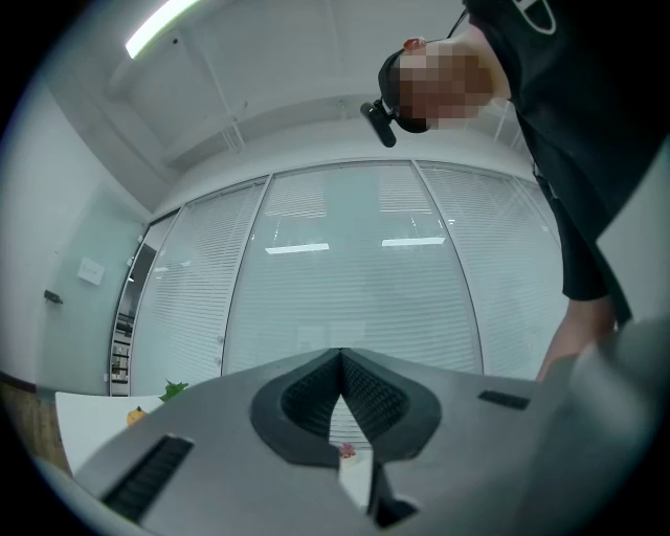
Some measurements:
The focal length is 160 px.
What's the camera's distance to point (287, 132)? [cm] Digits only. 154.7
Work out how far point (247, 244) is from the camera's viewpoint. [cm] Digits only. 83.6
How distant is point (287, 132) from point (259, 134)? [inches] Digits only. 20.0
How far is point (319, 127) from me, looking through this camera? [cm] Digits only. 147.4
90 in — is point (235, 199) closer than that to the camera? yes
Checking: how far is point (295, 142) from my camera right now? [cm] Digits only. 134.2
